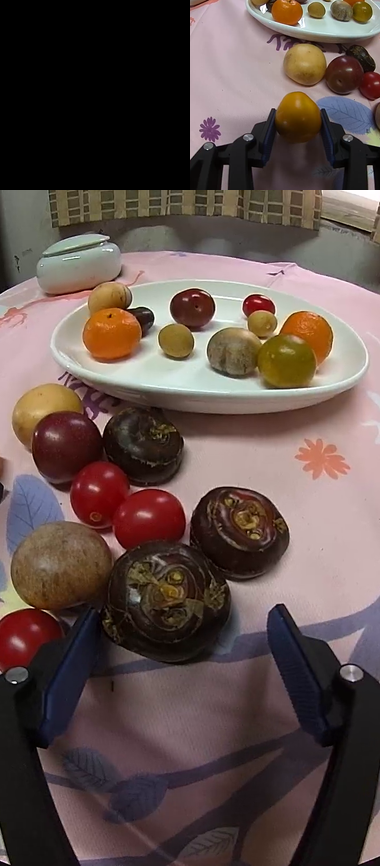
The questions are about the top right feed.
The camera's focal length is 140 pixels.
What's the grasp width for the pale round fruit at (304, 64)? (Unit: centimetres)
For the pale round fruit at (304, 64), the width is 4.4 cm.
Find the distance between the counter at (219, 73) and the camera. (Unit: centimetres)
The depth of the counter at (219, 73) is 14.7 cm.
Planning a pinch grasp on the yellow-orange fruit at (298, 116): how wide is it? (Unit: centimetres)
Width-wise, the yellow-orange fruit at (298, 116) comes in at 3.8 cm.
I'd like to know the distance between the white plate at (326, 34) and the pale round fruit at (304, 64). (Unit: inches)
Measured in 3D, the distance from the white plate at (326, 34) to the pale round fruit at (304, 64) is 1.8 in.
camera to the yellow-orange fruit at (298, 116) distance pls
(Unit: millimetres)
In this image, the depth of the yellow-orange fruit at (298, 116) is roughly 94 mm.
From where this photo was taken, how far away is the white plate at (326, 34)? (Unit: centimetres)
The white plate at (326, 34) sits 14.1 cm from the camera.
